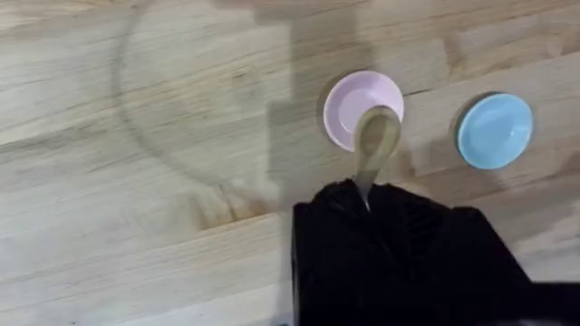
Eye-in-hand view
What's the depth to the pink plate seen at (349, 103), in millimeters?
About 323 millimeters from the camera.

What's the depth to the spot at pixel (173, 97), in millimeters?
About 310 millimeters from the camera.

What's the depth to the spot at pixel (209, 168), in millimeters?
About 335 millimeters from the camera.

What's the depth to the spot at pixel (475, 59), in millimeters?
About 325 millimeters from the camera.

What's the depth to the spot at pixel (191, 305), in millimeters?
About 385 millimeters from the camera.

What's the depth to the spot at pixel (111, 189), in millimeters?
About 332 millimeters from the camera.

